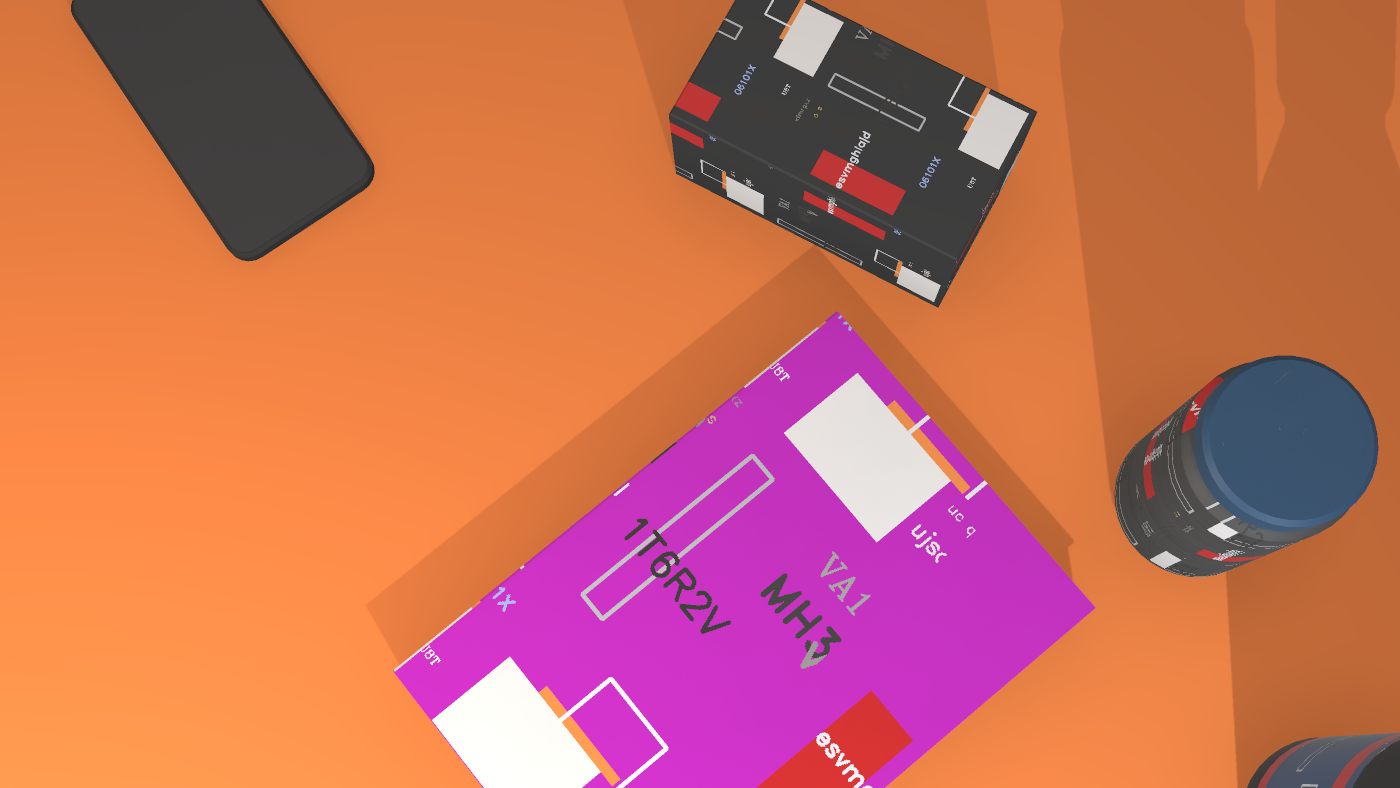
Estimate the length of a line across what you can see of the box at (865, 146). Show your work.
Actual span ≈ 12.7 cm
Endpoints: (699, 62), (989, 210)
Span in pixels = √((989 - 699)² + (210 - 62)²) = 326 px
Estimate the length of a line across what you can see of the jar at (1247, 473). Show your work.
Actual span ≈ 6.1 cm
Endpoints: (1210, 382), (1279, 549)
Span in pixels = √((1279 - 1210)² + (549 - 382)²) = 181 px
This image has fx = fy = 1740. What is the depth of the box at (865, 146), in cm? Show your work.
Distance from the camera = focal length · actual span / span in pixels = 1740 · 12.7 / 326 = 67.8 cm
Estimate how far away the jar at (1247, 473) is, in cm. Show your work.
Distance from the camera = focal length · actual span / span in pixels = 1740 · 6.1 / 181 = 58.6 cm
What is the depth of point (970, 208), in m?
0.665
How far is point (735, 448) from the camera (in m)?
0.694
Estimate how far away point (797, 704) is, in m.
0.673
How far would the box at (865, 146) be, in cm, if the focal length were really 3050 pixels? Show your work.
Distance from the camera = focal length · actual span / span in pixels = 3050 · 12.7 / 326 = 118.8 cm
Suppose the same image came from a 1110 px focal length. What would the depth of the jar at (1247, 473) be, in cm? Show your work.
Distance from the camera = focal length · actual span / span in pixels = 1110 · 6.1 / 181 = 37.4 cm
